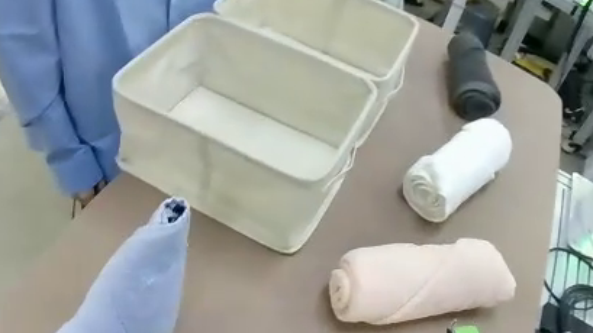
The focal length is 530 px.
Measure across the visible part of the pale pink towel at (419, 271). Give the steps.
Physical span ≈ 8.4 cm
Opposite edges: (417, 245), (425, 316)
Span in pixels = √((425 − 417)² + (316 − 245)²) = 71 px
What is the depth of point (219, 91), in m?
0.806
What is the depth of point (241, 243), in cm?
64.8
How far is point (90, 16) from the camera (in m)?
0.647
